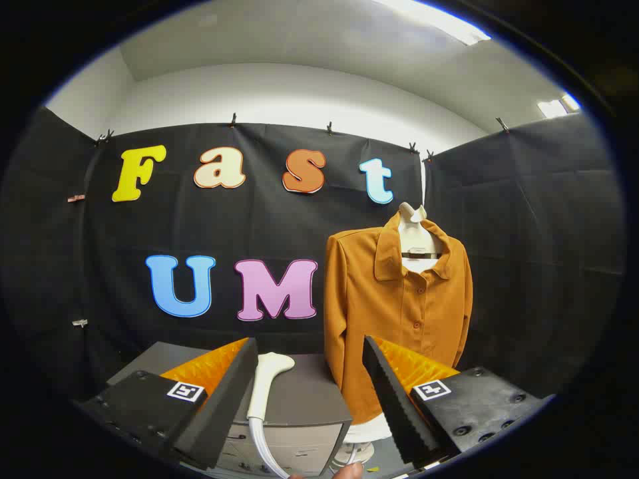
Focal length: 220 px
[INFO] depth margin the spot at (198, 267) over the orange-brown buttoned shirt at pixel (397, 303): 36.1 cm
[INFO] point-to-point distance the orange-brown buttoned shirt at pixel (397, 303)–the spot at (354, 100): 143.8 cm
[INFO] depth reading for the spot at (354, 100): 116.5 cm
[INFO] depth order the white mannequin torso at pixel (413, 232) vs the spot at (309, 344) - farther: The spot at (309, 344)
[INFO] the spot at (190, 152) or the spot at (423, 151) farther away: The spot at (423, 151)
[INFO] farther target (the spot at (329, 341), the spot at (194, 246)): The spot at (194, 246)
